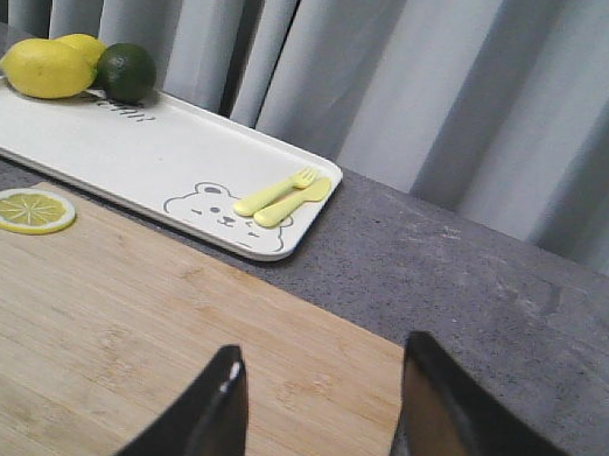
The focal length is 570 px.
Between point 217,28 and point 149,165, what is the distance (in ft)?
0.808

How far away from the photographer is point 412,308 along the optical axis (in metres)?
0.503

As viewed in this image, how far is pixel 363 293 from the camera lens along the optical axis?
1.640 ft

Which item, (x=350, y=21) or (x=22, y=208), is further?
(x=350, y=21)

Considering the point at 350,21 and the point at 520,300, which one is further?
the point at 350,21

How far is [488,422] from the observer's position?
0.079 m

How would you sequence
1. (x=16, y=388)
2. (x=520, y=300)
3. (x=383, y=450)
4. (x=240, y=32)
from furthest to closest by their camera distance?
1. (x=240, y=32)
2. (x=520, y=300)
3. (x=383, y=450)
4. (x=16, y=388)

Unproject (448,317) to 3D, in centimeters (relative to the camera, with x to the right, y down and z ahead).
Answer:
(12.8, 8.0, 50.7)

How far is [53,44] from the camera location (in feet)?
2.026

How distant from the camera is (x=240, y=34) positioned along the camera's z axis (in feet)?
2.475

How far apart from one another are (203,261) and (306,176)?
245 millimetres

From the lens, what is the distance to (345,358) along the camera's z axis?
389 millimetres

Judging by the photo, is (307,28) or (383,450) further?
(307,28)

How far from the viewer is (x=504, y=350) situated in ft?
1.602

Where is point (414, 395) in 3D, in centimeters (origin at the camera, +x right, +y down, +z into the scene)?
(2.0, 3.0, 10.2)

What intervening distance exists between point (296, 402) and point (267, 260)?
0.174 m

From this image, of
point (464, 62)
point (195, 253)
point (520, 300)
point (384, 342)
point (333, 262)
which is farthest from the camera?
point (464, 62)

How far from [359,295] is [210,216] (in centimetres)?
15.4

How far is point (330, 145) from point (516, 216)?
0.861ft

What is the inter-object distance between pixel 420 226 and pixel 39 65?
442mm

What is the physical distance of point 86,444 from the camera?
11.13 inches

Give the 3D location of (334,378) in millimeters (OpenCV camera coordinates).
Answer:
(19, 96, 369)

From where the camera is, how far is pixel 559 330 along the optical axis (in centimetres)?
54.2
